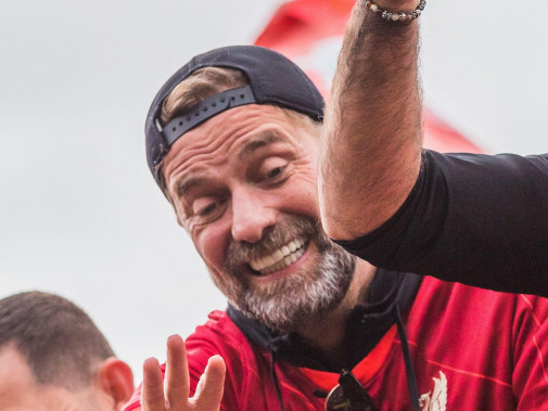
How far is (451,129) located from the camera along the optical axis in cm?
868

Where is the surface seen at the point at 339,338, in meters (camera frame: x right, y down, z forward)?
(0.18, 0.37, 3.61)

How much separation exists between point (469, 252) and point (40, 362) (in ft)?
6.07

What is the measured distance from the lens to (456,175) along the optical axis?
300 cm

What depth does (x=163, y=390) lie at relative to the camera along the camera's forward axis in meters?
2.86

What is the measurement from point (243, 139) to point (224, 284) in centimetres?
42

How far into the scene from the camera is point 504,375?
3257 millimetres

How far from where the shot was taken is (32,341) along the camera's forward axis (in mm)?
4356

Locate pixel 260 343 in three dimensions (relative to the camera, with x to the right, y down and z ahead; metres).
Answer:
(-0.04, 0.39, 3.66)

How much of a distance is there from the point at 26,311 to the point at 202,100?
3.69ft

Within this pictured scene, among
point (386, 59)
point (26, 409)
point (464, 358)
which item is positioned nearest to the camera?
point (386, 59)

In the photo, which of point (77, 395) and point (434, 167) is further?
point (77, 395)

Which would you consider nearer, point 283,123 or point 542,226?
point 542,226

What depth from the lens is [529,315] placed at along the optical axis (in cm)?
329

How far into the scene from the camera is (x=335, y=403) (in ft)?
11.1

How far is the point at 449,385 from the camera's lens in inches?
130

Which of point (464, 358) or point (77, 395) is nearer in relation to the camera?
point (464, 358)

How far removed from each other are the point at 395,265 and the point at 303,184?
2.44 feet

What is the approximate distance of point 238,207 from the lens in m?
3.64

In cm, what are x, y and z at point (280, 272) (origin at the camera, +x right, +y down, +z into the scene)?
(2, 19, 362)

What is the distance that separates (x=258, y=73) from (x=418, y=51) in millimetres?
1168

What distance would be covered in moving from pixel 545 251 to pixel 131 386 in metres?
1.99

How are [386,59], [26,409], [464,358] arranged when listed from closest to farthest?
[386,59]
[464,358]
[26,409]
